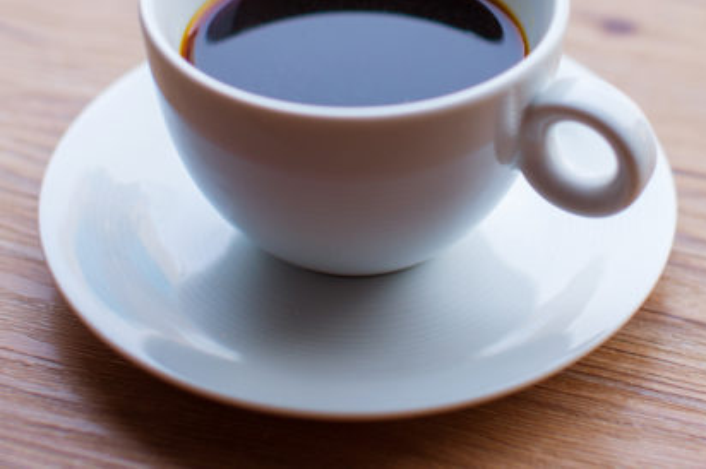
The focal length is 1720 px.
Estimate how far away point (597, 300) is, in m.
0.379
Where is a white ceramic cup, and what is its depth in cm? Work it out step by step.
Pixel: (401, 144)
Opposite edges: (139, 11), (653, 165)
Apparent span = √((653 - 139)² + (165 - 11)²) = 537 px
Real span ≈ 11.4 cm
Depth = focal length × real span / apparent span = 1720 × 11.4 / 537 = 36.5 cm
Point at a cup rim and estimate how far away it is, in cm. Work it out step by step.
Pixel: (338, 110)
Opposite edges: (139, 0), (568, 11)
Apparent span = √((568 - 139)² + (11 - 0)²) = 429 px
Real span ≈ 9.0 cm
Depth = focal length × real span / apparent span = 1720 × 9.0 / 429 = 36.1 cm
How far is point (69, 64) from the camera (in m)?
0.454
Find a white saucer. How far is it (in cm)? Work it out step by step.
Pixel: (328, 319)
Opposite edges: (45, 252), (631, 314)
Apparent span = √((631 - 45)² + (314 - 252)²) = 589 px
Real span ≈ 12.9 cm
Depth = focal length × real span / apparent span = 1720 × 12.9 / 589 = 37.7 cm
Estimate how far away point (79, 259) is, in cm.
37.8
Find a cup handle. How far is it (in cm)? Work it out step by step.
Pixel: (602, 122)
Opposite edges: (542, 93), (633, 201)
Apparent span = √((633 - 542)² + (201 - 93)²) = 141 px
Real span ≈ 3.0 cm
Depth = focal length × real span / apparent span = 1720 × 3.0 / 141 = 36.6 cm
